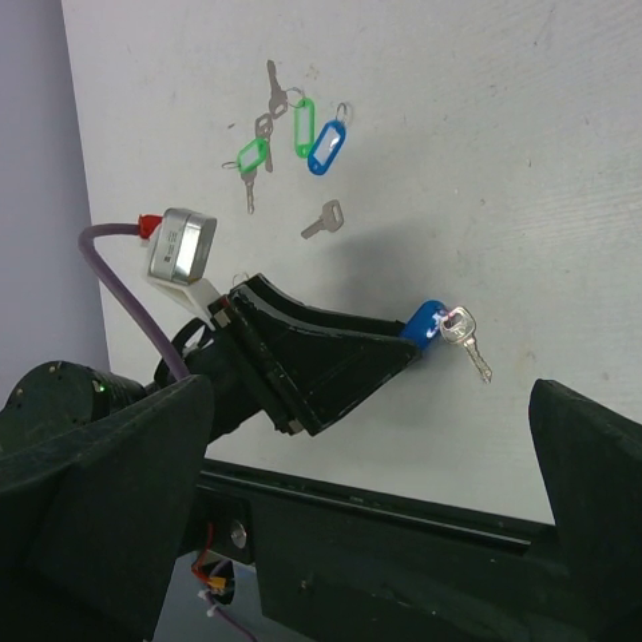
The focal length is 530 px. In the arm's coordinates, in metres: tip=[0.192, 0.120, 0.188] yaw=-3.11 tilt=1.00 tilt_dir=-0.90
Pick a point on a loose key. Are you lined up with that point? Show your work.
Loose key: at (320, 221)
Where the gripper would land if lowered straight down: (611, 323)
Error right in the image ≈ -0.238 m
Error up in the image ≈ 0.065 m
Image right, in the arm's axes = (cos(yaw), sin(yaw)) = (cos(-3.11), sin(-3.11)) = (-1.000, -0.032)
Image up, in the arm's axes = (-sin(yaw), cos(yaw)) = (0.032, -1.000)
Move = error right × image right + error up × image up = -0.238 × (-1.000, -0.032) + 0.065 × (0.032, -1.000) = (0.240, -0.057) m
New position = tip + move = (0.192, 0.120) + (0.240, -0.057) = (0.432, 0.063) m
Length of the move = √(0.240² + (-0.057)²) = 0.247 m
Lined up (within 0.02 m)? 0.247 ≥ 0.02, so no
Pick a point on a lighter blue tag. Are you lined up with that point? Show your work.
Lighter blue tag: at (325, 145)
Where the gripper would land if lowered straight down: (611, 323)
Error right in the image ≈ -0.229 m
Error up in the image ≈ 0.125 m
Image right, in the arm's axes = (cos(yaw), sin(yaw)) = (cos(-3.11), sin(-3.11)) = (-1.000, -0.032)
Image up, in the arm's axes = (-sin(yaw), cos(yaw)) = (0.032, -1.000)
Move = error right × image right + error up × image up = -0.229 × (-1.000, -0.032) + 0.125 × (0.032, -1.000) = (0.233, -0.118) m
New position = tip + move = (0.192, 0.120) + (0.233, -0.118) = (0.425, 0.002) m
Length of the move = √(0.233² + (-0.118)²) = 0.261 m
Lined up (within 0.02 m)? 0.261 ≥ 0.02, so no
